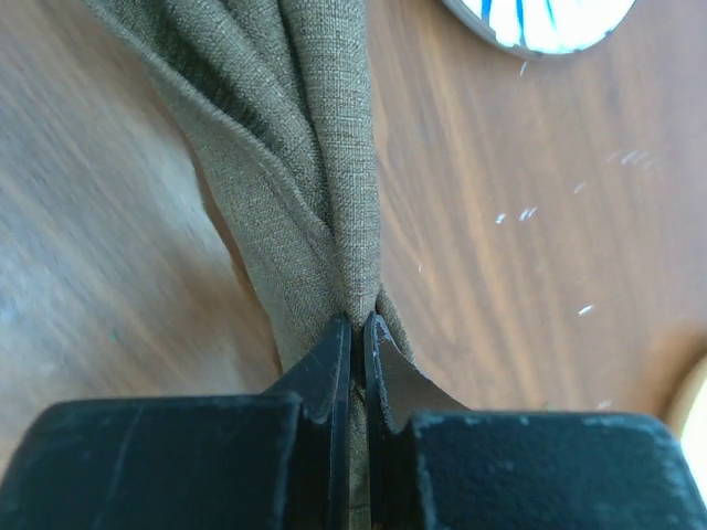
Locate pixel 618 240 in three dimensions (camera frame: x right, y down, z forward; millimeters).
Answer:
(185, -23, 312)

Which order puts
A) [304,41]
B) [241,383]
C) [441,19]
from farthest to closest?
[441,19] → [241,383] → [304,41]

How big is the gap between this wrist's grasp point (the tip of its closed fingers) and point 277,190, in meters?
0.054

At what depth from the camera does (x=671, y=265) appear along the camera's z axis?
0.351m

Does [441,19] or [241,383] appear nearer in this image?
[241,383]

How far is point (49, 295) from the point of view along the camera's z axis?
156 mm

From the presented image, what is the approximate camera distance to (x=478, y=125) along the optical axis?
23.7 cm

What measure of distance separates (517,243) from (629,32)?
165mm

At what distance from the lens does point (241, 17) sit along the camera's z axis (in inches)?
5.53

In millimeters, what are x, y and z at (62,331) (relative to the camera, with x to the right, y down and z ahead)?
(-112, 22, 160)

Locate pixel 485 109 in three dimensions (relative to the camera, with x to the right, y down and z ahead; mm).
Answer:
(67, -89, 237)

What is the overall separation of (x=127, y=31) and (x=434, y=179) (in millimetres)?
148

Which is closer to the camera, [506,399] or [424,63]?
[424,63]

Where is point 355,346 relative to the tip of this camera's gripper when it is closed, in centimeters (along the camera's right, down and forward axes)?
(-0.1, 0.5, -1.6)

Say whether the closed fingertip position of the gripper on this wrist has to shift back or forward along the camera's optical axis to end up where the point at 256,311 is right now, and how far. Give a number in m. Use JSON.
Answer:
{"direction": "forward", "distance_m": 0.044}

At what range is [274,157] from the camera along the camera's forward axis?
5.72 inches

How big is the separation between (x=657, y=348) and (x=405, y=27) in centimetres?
32.9

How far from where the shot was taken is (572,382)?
311 mm

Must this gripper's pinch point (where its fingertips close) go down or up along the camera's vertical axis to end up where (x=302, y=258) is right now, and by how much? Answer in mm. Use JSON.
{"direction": "up", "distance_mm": 22}

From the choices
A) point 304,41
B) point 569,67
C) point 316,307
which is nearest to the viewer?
point 304,41

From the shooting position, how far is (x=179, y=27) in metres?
0.138

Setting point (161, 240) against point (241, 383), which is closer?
point (161, 240)

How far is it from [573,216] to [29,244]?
0.291 m

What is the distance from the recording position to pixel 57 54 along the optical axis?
0.483 ft

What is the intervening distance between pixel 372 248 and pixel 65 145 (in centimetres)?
11.5

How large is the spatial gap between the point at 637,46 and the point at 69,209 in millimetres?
348

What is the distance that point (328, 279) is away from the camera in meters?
0.152
